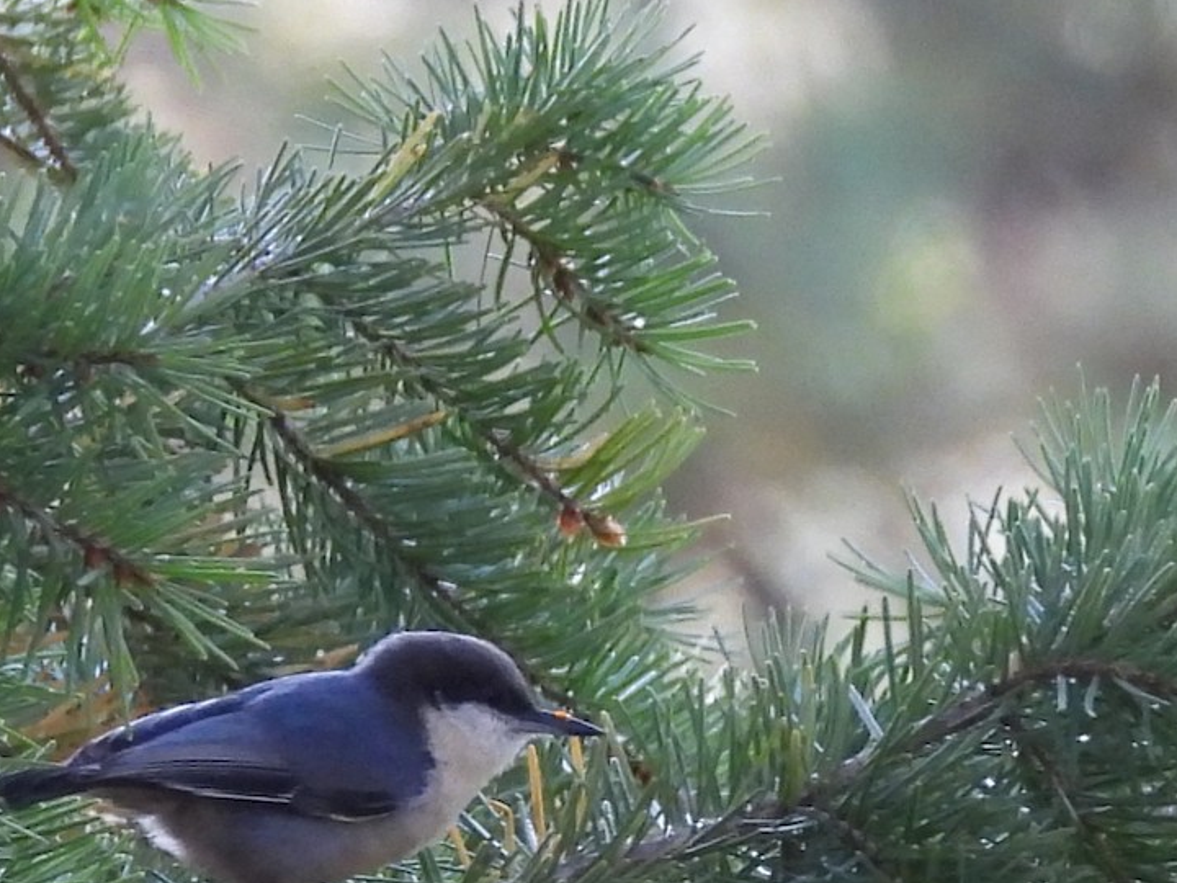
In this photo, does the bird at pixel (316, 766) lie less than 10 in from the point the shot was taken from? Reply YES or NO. NO
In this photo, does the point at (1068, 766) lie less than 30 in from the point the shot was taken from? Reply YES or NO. YES
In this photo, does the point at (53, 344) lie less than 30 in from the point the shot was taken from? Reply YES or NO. YES
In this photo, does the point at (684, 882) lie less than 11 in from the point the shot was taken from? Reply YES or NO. NO
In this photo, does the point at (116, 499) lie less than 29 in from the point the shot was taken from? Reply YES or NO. YES
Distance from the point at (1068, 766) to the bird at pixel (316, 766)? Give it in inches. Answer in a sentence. The 3D distance between the bird at pixel (316, 766) and the point at (1068, 766) comes to 7.6 in.
